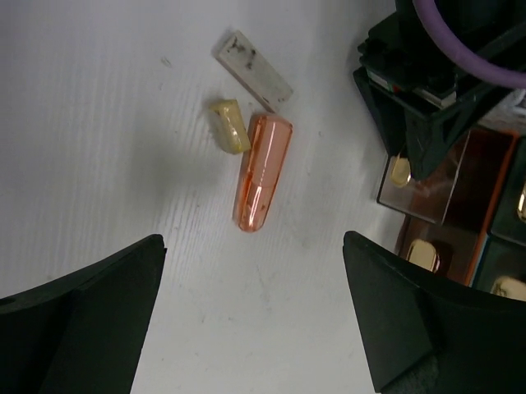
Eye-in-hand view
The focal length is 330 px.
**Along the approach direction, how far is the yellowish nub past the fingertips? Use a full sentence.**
The approach depth from the fingertips to the yellowish nub is about 8.2 cm.

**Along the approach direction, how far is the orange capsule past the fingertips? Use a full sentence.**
The approach depth from the fingertips to the orange capsule is about 8.0 cm.

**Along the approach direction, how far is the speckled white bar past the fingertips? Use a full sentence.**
The approach depth from the fingertips to the speckled white bar is about 11.6 cm.

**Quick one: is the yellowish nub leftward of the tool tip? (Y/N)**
Y

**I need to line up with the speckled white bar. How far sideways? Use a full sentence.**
The left/right gap between the gripper fingers and the speckled white bar measures 0.2 cm left.

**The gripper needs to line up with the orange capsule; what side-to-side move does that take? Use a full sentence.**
Taken left-right from the claw, the orange capsule is located 0.5 cm right.

